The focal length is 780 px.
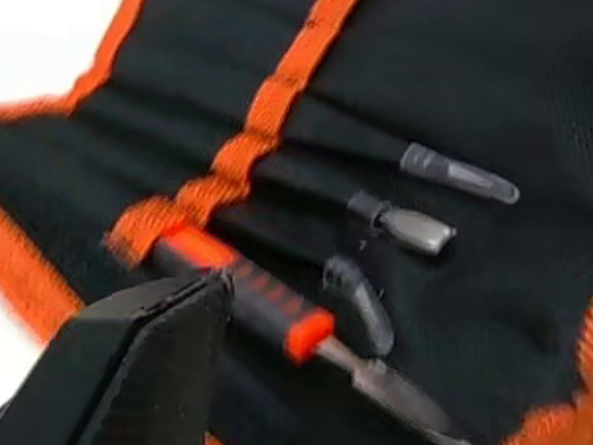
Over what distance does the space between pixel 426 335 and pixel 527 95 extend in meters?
0.049

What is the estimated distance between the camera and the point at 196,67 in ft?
0.620

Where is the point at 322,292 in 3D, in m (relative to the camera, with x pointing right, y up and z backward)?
(0.005, -0.012, -0.140)

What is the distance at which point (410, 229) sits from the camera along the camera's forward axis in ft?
0.453

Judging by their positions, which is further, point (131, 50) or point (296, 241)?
point (131, 50)

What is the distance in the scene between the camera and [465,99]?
0.146 m

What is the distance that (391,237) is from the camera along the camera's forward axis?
14.0cm

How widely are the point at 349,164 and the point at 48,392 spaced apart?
0.094 metres

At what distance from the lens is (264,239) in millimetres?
150

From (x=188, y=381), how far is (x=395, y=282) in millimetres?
57

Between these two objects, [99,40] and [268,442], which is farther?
[99,40]

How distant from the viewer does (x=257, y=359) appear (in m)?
0.135

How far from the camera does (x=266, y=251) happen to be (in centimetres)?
15.1

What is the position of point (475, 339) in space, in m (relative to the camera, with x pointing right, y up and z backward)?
(0.029, -0.019, -0.123)

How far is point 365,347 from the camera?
0.425 ft

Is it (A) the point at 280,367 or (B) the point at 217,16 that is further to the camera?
(B) the point at 217,16

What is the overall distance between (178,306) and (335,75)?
9.6cm

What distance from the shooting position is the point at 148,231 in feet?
0.501

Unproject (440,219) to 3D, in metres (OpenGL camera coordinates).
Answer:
(0.026, 0.001, -0.139)

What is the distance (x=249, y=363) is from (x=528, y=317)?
47 millimetres

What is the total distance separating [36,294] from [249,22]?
0.084 m
